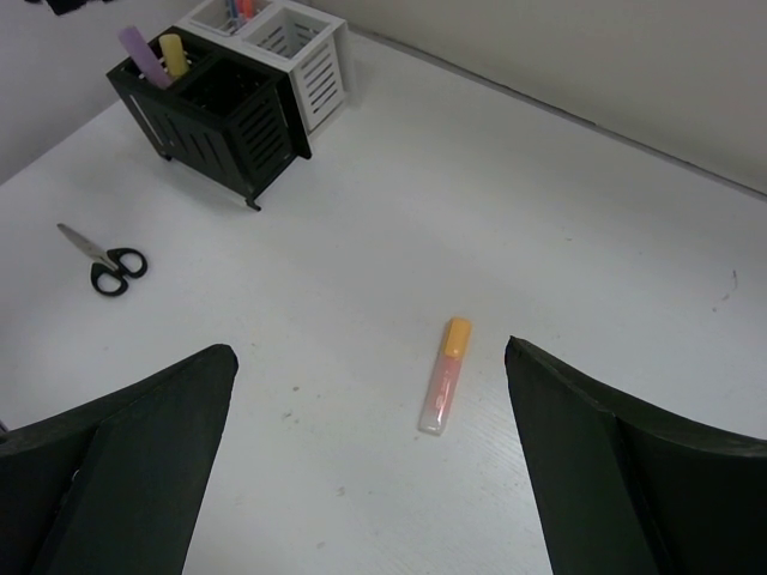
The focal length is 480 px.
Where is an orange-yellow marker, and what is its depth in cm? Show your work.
Position in the image: (440, 392)
Edge pixels: (429, 433), (461, 319)
Apparent size = sqrt((461 - 429)^2 + (433 - 319)^2) = 118 px
True size: about 11.7 cm
Distance = focal length * true size / apparent size = 480 * 11.7 / 118 = 47.6 cm
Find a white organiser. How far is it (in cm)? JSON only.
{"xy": [291, 36], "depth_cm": 59.6}
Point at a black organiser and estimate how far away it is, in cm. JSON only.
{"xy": [228, 119], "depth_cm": 48.2}
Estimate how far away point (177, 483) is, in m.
0.109
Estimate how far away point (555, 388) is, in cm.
10.5
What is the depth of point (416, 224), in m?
0.561
